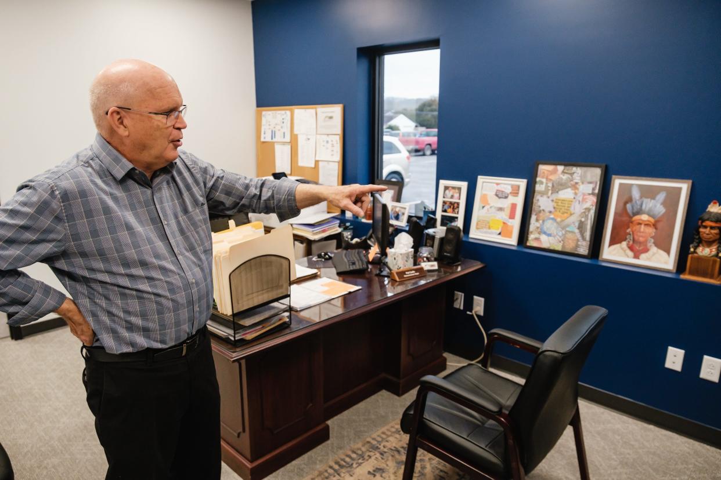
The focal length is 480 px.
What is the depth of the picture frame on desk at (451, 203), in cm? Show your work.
Endpoints: (451, 180), (446, 226)
Real span ≈ 31.3 cm
Span in pixels = √((451 - 446)² + (226 - 180)²) = 46 px
Depth = focal length · real span / span in pixels = 480 · 31.3 / 46 = 326.6 cm
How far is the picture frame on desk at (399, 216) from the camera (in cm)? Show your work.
Endpoints: (399, 202), (399, 227)
Real span ≈ 17.8 cm
Span in pixels = 227 - 202 = 25 px
Depth = focal length · real span / span in pixels = 480 · 17.8 / 25 = 341.8 cm
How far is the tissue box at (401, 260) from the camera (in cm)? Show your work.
Endpoints: (386, 259), (413, 259)
Real span ≈ 15.4 cm
Span in pixels = 413 - 386 = 27 px
Depth = focal length · real span / span in pixels = 480 · 15.4 / 27 = 273.8 cm
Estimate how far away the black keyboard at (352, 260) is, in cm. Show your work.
Endpoints: (332, 262), (367, 262)
Real span ≈ 20.6 cm
Span in pixels = 367 - 332 = 35 px
Depth = focal length · real span / span in pixels = 480 · 20.6 / 35 = 282.5 cm
